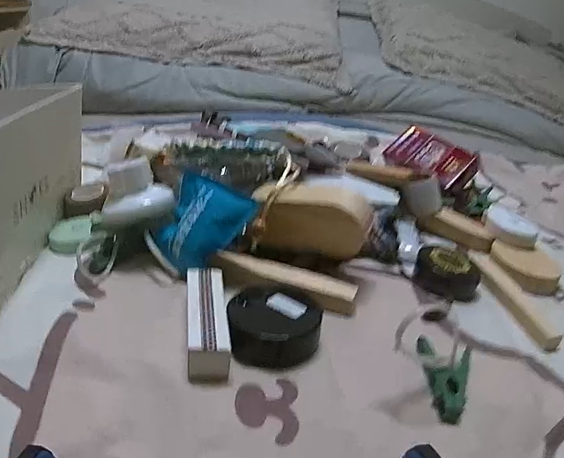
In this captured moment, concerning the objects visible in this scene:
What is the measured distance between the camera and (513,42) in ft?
3.209

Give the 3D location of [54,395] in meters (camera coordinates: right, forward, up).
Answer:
(-0.104, 0.154, -0.072)

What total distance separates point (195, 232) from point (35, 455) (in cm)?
16.9

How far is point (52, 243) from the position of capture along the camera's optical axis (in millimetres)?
278

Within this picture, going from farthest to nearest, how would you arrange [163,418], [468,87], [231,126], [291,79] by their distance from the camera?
[468,87] > [291,79] > [231,126] > [163,418]

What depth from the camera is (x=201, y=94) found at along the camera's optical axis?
0.759m

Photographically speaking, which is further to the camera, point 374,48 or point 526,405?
point 374,48

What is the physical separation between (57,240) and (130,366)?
0.501ft

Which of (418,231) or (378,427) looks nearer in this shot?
(378,427)

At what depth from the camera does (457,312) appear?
240 mm

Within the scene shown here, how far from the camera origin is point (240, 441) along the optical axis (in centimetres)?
14.6

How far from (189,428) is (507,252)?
28.3cm

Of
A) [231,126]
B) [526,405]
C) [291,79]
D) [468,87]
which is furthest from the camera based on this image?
[468,87]

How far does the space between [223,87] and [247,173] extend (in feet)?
1.832

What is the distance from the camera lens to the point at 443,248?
0.933 feet

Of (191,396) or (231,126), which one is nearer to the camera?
(191,396)

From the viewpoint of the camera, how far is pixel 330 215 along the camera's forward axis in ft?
0.788

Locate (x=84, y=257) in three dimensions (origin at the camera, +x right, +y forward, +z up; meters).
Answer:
(-0.141, 0.269, -0.016)

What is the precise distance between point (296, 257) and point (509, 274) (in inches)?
6.82

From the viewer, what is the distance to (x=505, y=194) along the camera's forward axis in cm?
47.7

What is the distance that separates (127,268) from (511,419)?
24.8 cm

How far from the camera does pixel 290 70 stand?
0.794 m

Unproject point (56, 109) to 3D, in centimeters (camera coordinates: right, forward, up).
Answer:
(-16.7, 27.6, 10.3)
